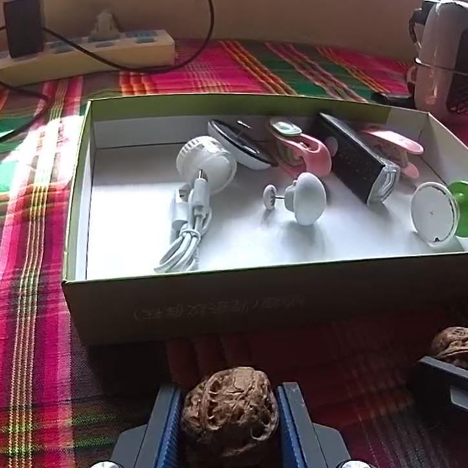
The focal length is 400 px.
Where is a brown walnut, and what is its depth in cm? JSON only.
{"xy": [229, 423], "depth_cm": 10.2}
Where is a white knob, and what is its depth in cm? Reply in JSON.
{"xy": [306, 199], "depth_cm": 18.4}
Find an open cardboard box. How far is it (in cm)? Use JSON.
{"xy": [293, 294], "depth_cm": 14.1}
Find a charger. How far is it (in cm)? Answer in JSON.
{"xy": [24, 26], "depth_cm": 29.6}
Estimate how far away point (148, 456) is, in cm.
8.5
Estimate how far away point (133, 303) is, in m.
0.128
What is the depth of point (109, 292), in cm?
12.1
